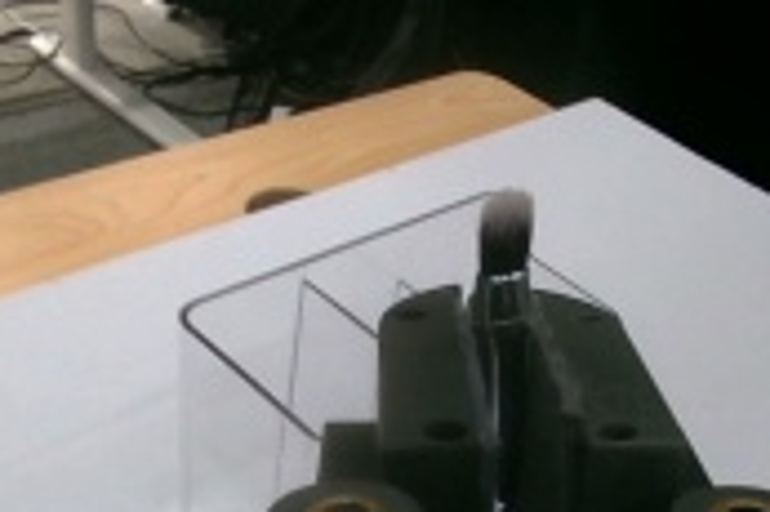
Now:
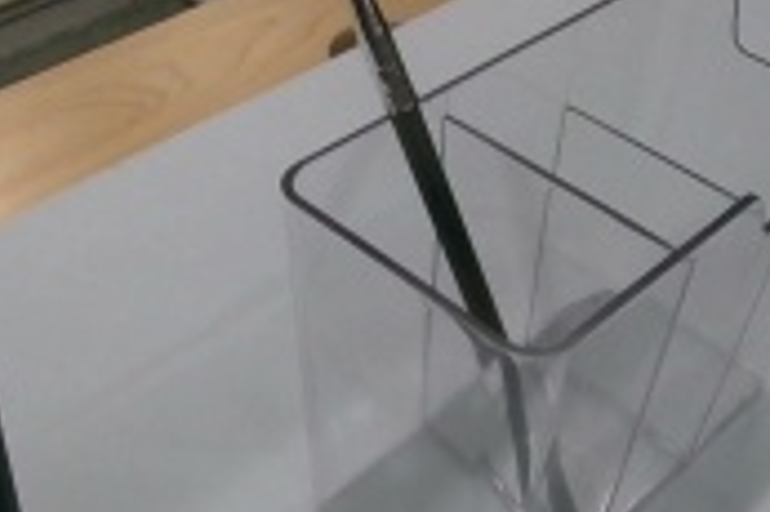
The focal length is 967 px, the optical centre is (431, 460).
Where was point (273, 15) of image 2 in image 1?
[204, 172]
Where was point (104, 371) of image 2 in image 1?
[24, 441]
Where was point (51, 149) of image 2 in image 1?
[0, 259]
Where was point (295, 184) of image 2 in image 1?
[190, 317]
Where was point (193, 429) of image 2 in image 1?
[92, 493]
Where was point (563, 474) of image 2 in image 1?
out of view
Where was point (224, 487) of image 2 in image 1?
out of view
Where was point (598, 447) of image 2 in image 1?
out of view
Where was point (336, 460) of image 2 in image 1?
out of view
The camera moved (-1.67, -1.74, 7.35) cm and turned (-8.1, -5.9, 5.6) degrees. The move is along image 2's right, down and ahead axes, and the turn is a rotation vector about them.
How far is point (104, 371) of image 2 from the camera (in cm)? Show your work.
Same point in image 1: (24, 441)
Lens distortion: small
Corrected for the turn = (24, 441) rotated by (8.1, 5.9, -5.6) degrees = (127, 341)
Parallax in y = 341 − 371 = -30 px
Pixels from centre = 341 − 460 = -119 px
Depth = (focal length × move down − pixels from centre × move ahead) / parallax = (967 × (-1.74) − (-119) × 7.35) / (-30) = (-1682.58 − (-874.65)) / (-30) = -807.93 / (-30) = 26.9 cm
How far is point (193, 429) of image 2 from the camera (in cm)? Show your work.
Same point in image 1: (92, 493)
Lens distortion: small
Corrected for the turn = (92, 493) rotated by (8.1, 5.9, -5.6) degrees = (198, 384)
Parallax in y = 384 − 429 = -45 px
Pixels from centre = 384 − 460 = -76 px
Depth = (focal length × move down − pixels from centre × move ahead) / parallax = (967 × (-1.74) − (-76) × 7.35) / (-45) = (-1682.58 − (-558.6)) / (-45) = -1123.98 / (-45) = 25.0 cm
